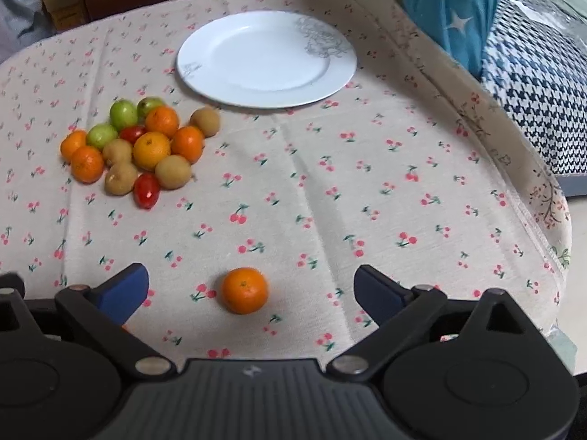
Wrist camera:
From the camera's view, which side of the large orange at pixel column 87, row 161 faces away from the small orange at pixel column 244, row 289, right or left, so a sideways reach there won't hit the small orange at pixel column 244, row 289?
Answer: Left
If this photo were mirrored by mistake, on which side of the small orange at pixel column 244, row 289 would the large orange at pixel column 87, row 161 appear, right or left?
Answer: Right
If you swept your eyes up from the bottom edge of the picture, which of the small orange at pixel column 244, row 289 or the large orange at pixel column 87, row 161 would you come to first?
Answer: The small orange
